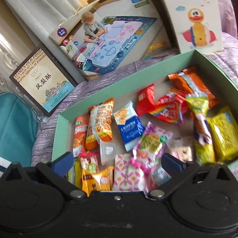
How far is it from the spot at (x=202, y=60) over to the open green box located at (x=121, y=86)? Reply in plain English.
The segment joining the spot at (x=202, y=60) and the open green box located at (x=121, y=86) has a length of 7.6 inches.
In terms of distance to the camera, which is greater: the candy packet located at (x=90, y=162) or the open green box located at (x=121, y=86)? Reply in plain English.
Between the candy packet located at (x=90, y=162) and the open green box located at (x=121, y=86), the one lying at greater depth is the open green box.
Looking at this photo, is the spot at (x=178, y=200) farther from the camera than the spot at (x=13, y=117)?
No.
Is the spot at (x=172, y=167) at less than 5 inches from the camera?
Yes.
camera to the spot at (x=127, y=29) distance pls
Reply in plain English.
The spot at (x=127, y=29) appears at a camera distance of 12.8 inches.
I'd like to know how much farther the spot at (x=120, y=12) is than the spot at (x=202, y=60) from where the camera is. Reply in plain English.
From the camera, the spot at (x=120, y=12) is more distant than the spot at (x=202, y=60) by 2.1 inches.
From the viewpoint of this shot, is the spot at (x=51, y=126) under 31 inches away?
Yes.
What is the true 3D distance from the candy packet located at (x=90, y=162) to the spot at (x=13, y=117)? Reply in plain English.
The direct distance between the candy packet located at (x=90, y=162) and the spot at (x=13, y=117) works out to 15.3 inches.
